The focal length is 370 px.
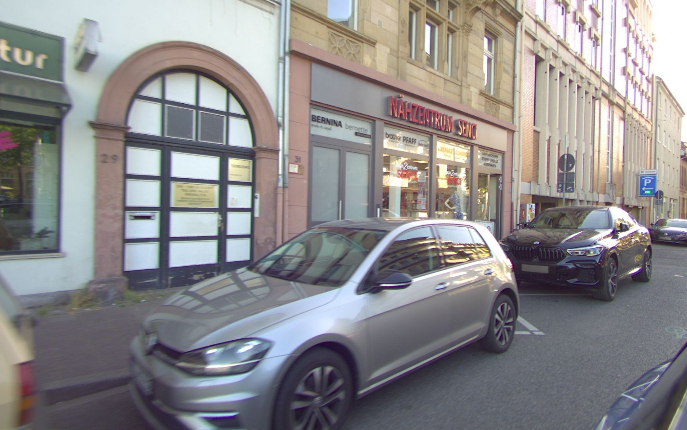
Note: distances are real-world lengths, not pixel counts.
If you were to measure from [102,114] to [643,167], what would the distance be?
117 ft

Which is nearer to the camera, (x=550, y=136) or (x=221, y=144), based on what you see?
(x=221, y=144)

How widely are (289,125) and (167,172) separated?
2517mm

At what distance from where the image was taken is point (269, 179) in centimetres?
723

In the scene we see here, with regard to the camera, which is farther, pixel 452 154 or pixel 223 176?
pixel 452 154

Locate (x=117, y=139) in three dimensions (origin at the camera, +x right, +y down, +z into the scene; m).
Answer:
(-3.35, -1.08, 5.43)

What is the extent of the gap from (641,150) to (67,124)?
122 ft

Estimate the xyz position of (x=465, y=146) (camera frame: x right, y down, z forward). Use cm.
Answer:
(404, -218, 1253)

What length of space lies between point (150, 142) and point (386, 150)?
5.58 m

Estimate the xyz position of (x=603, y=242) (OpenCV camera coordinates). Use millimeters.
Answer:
(4515, 453, 6678)

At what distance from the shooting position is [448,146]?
11750 millimetres

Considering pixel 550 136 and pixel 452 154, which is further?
pixel 550 136

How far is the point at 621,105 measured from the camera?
25.7 m

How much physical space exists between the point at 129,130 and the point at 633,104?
3396cm

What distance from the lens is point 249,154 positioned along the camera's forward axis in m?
7.18

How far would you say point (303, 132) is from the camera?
304 inches

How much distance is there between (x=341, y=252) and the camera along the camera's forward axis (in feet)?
14.8

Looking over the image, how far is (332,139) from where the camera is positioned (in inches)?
329

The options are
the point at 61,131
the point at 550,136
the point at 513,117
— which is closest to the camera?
the point at 61,131

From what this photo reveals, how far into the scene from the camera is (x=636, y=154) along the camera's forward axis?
28.5 meters

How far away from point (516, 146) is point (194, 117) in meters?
12.3

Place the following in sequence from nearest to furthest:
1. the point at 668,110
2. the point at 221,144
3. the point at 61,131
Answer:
1. the point at 61,131
2. the point at 221,144
3. the point at 668,110

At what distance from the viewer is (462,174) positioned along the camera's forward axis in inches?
506
